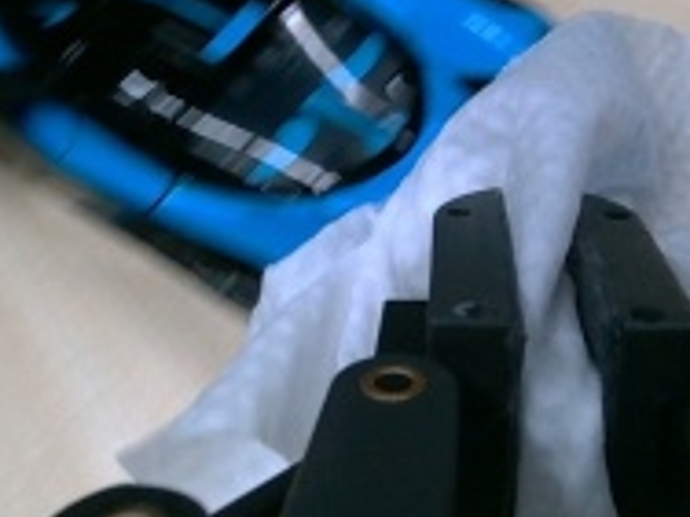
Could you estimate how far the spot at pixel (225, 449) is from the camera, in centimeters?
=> 9.7 centimeters from the camera.
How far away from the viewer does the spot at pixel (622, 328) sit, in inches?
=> It's 2.7 inches away.
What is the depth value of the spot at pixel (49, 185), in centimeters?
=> The camera is 17.1 centimeters from the spot at pixel (49, 185).
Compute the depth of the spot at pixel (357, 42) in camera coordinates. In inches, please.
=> Around 5.4 inches.
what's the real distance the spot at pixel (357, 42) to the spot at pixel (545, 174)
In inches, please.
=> It's about 2.3 inches.
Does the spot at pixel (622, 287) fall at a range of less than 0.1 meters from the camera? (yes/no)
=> yes
